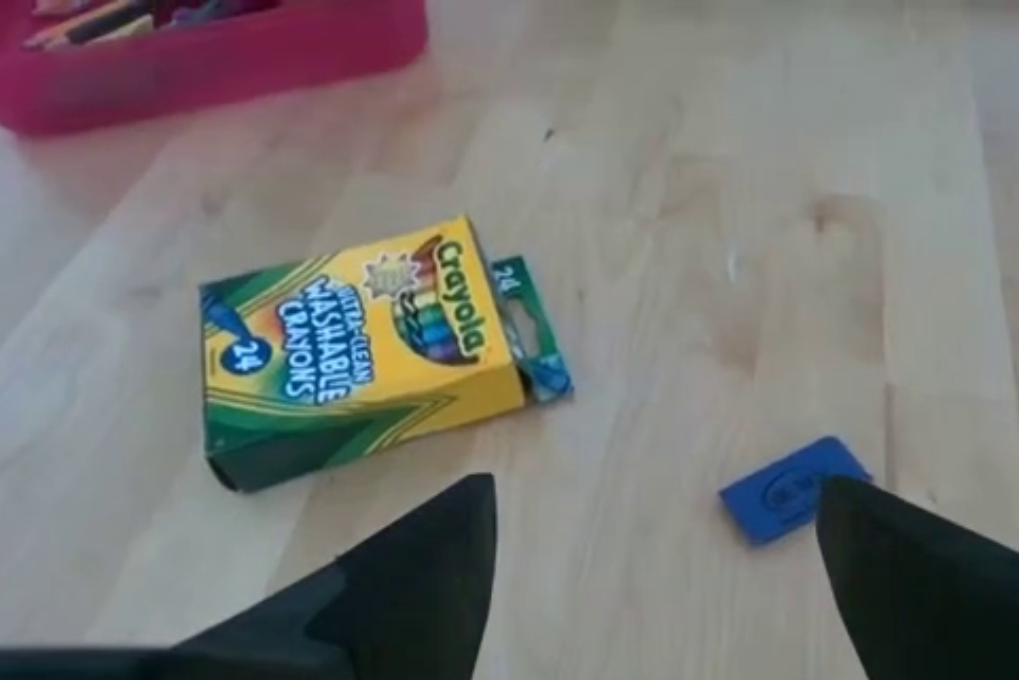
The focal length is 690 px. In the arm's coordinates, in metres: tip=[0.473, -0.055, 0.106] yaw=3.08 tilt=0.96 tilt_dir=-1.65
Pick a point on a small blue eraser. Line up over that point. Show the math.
Small blue eraser: at (795, 488)
Spot straight below the gripper: (626, 666)
Error right in the picture ~ 0.055 m
Error up in the picture ~ 0.052 m
Picture right, in the arm's axes = (cos(yaw), sin(yaw)) = (cos(3.08), sin(3.08)) = (-0.998, 0.062)
Picture up, in the arm's axes = (-sin(yaw), cos(yaw)) = (-0.062, -0.998)
Move = error right * picture right + error up * picture up = 0.055 * (-0.998, 0.062) + 0.052 * (-0.062, -0.998) = (-0.058, -0.048) m
Goal = tip + move = (0.473, -0.055) + (-0.058, -0.048) = (0.415, -0.103) m
Length of the move = sqrt((-0.058)**2 + (-0.048)**2) = 0.075 m
Lined up to begin with (within 0.02 m)? 0.075 >= 0.02, so no
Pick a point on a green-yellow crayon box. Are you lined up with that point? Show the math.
Green-yellow crayon box: at (371, 350)
Spot straight below the gripper: (626, 666)
Error right in the picture ~ -0.084 m
Error up in the picture ~ 0.092 m
Picture right, in the arm's axes = (cos(yaw), sin(yaw)) = (cos(3.08), sin(3.08)) = (-0.998, 0.062)
Picture up, in the arm's axes = (-sin(yaw), cos(yaw)) = (-0.062, -0.998)
Move = error right * picture right + error up * picture up = -0.084 * (-0.998, 0.062) + 0.092 * (-0.062, -0.998) = (0.078, -0.097) m
Goal = tip + move = (0.473, -0.055) + (0.078, -0.097) = (0.551, -0.152) m
Length of the move = sqrt(0.078**2 + (-0.097)**2) = 0.124 m
Lined up (within 0.02 m)? 0.124 >= 0.02, so no
